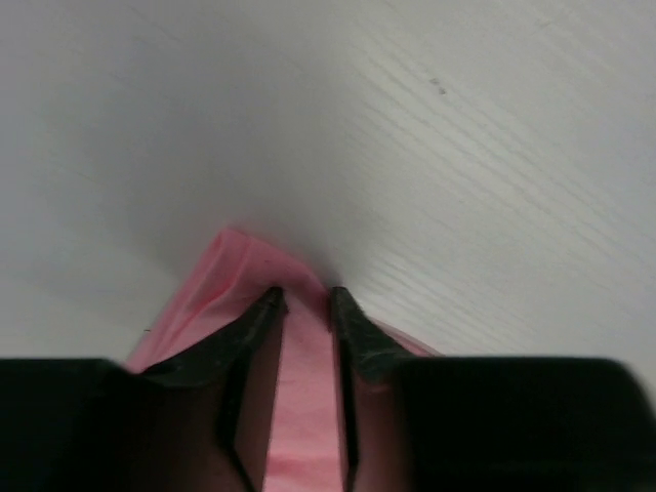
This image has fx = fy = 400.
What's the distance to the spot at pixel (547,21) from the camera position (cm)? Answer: That's 10.3 centimetres.
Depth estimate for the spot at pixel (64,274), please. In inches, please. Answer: About 5.5 inches from the camera.
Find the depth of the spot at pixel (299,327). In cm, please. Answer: I'd say 14.4 centimetres.
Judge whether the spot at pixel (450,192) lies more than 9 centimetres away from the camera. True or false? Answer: True
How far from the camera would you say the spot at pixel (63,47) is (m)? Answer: Somewhere near 0.105 metres.
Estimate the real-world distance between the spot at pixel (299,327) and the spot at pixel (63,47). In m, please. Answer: That's roughly 0.109 metres.
